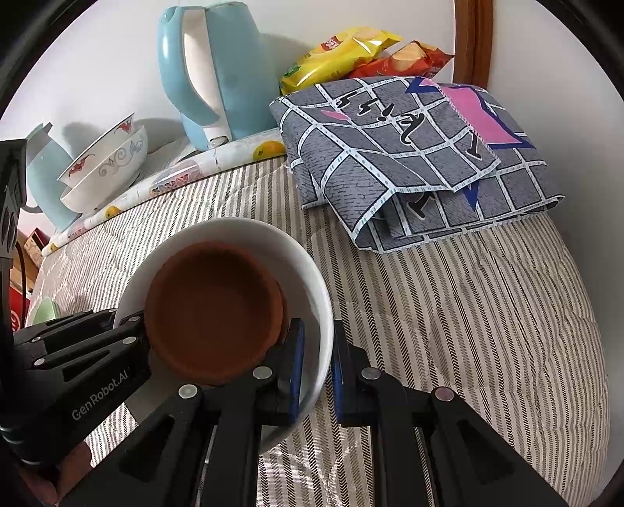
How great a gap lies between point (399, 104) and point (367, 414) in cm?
23.8

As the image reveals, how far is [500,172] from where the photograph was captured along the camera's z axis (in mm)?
164

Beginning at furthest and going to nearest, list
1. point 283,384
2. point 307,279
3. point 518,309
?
point 518,309 → point 307,279 → point 283,384

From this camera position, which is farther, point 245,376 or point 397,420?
point 245,376

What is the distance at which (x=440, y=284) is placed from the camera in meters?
0.151

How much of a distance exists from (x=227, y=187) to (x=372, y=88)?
17.9 centimetres

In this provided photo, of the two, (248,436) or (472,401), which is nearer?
(248,436)

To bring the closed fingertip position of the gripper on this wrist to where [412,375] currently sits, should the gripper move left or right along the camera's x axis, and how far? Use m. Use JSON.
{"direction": "right", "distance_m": 0.056}

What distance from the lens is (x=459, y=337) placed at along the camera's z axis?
13.0 centimetres

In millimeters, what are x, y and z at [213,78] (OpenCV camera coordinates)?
(-113, -205, 184)

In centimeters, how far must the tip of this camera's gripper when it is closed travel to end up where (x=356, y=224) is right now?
6.3

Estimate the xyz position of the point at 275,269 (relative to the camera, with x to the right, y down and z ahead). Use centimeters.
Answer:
(-2.1, 0.2, 12.4)

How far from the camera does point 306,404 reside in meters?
0.084

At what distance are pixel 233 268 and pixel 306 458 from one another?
11.7 centimetres

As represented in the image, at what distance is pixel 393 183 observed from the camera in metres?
0.123

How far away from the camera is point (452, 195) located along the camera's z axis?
174 mm

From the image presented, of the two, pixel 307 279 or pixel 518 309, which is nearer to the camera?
pixel 307 279

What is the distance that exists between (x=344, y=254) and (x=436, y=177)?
96 millimetres

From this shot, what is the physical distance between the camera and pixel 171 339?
4.00 inches

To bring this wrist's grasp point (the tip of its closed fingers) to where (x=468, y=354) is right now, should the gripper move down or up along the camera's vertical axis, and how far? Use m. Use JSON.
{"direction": "down", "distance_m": 0.020}

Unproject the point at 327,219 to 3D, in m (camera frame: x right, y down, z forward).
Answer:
(0.008, -0.038, 0.192)

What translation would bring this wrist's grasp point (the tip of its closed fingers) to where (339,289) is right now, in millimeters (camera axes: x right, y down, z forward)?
(14, -20, 30)

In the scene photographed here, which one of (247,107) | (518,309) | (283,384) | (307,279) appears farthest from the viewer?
(247,107)

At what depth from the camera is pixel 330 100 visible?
187 millimetres

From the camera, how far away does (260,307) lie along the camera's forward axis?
4.50 inches

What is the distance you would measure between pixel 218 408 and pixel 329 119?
7.95 inches

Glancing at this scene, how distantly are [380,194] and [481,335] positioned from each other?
11.4 centimetres
